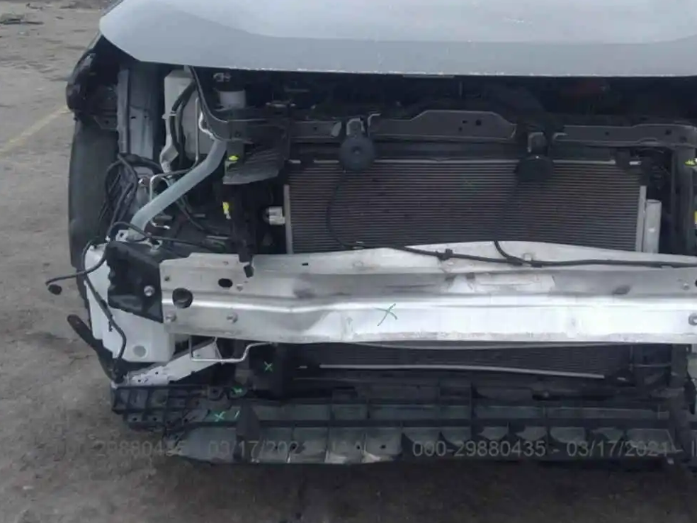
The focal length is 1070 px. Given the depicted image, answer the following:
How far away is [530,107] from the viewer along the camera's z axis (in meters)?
2.64

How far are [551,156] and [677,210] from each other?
389 millimetres

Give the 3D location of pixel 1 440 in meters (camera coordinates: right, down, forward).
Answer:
(-1.10, 0.56, 3.50)

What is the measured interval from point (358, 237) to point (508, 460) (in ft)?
2.51

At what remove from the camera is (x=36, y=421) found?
11.8 ft

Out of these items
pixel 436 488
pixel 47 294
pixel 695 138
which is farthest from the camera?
pixel 47 294

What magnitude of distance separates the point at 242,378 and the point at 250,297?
0.35 meters

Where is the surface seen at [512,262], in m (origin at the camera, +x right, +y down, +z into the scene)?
(0.40, 0.00, 2.59)

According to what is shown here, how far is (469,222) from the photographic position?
8.95 ft

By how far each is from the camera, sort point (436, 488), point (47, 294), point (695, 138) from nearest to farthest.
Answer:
point (695, 138) → point (436, 488) → point (47, 294)

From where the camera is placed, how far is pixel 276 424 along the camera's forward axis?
9.06 feet

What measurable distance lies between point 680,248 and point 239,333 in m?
1.13

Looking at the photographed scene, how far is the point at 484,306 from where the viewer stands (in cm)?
252

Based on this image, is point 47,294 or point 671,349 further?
point 47,294

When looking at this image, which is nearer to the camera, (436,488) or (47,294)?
(436,488)

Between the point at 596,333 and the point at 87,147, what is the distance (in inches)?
64.9

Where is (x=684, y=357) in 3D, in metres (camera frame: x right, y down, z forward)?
(0.85, 0.24, 2.70)

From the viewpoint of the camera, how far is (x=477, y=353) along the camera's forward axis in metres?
2.81

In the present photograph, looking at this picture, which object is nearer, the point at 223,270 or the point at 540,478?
the point at 223,270

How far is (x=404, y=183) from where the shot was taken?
2694 millimetres

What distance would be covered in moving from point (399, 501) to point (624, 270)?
1.04 meters

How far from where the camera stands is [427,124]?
2550 millimetres

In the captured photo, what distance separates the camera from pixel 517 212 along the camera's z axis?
2715mm
